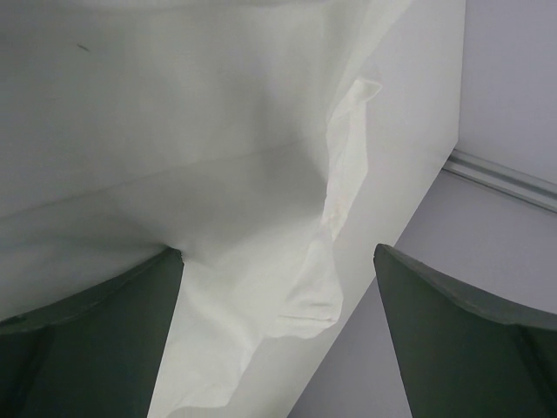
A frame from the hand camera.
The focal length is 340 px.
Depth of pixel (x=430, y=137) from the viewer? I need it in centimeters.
36.6 centimeters, roughly.
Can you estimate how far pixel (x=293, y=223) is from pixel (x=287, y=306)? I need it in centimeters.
Around 7.5 centimeters.
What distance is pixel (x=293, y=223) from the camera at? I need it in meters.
About 0.198 meters.
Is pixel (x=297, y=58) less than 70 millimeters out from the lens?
no
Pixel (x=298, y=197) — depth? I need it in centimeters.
19.1 centimeters or so.
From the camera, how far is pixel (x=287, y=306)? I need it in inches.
Pixel (x=287, y=306) sits about 9.5 inches away.
